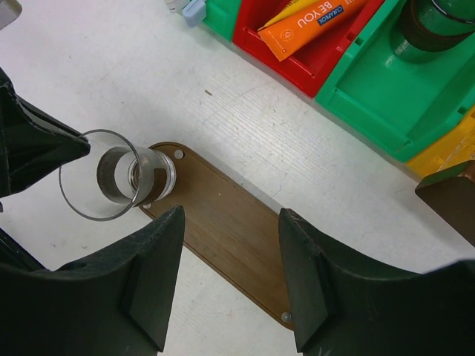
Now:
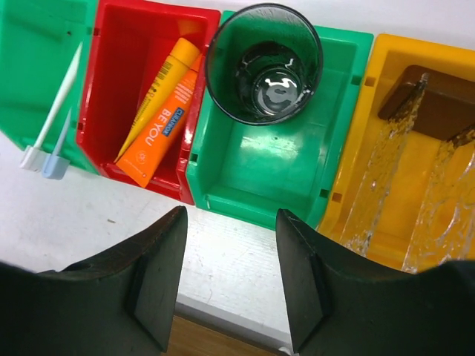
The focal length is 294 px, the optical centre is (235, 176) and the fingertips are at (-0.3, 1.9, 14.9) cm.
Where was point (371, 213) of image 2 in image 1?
out of view
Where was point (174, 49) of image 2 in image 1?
out of view
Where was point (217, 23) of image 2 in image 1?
out of view
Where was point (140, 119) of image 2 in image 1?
[298, 2]
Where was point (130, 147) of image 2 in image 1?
[279, 22]
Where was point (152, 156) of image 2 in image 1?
[298, 38]
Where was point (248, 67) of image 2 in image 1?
out of view
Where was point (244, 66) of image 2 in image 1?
out of view
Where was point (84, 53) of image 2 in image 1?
out of view
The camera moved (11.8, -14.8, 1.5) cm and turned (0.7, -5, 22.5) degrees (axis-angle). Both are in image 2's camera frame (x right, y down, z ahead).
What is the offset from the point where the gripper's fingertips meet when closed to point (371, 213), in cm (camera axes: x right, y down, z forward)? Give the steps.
Match in image 1: out of view, so can't triangulate
Estimated depth ~ 20.0 cm
Right of the camera = (x - centre x) * depth / focal length = (371 - 235) * 20.0 / 294 = 9.3 cm
Down from the camera = (y - centre y) * depth / focal length = (213 - 176) * 20.0 / 294 = 2.5 cm
Offset = (right, down, depth) - fingertips = (9.3, 2.5, 20.0) - (-0.3, 1.9, 14.9) = (9.6, 0.6, 5.1) cm
Would the fingertips close on that exact spot? no
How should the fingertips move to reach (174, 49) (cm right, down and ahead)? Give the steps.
Match in image 1: out of view, so can't triangulate
Estimated depth ~ 30.3 cm
Right of the camera ~ -6.5 cm
Down from the camera ~ -13.3 cm
Offset = (right, down, depth) - fingertips = (-6.5, -13.3, 30.3) - (-0.3, 1.9, 14.9) = (-6.2, -15.2, 15.4) cm
Would the fingertips close on that exact spot? no
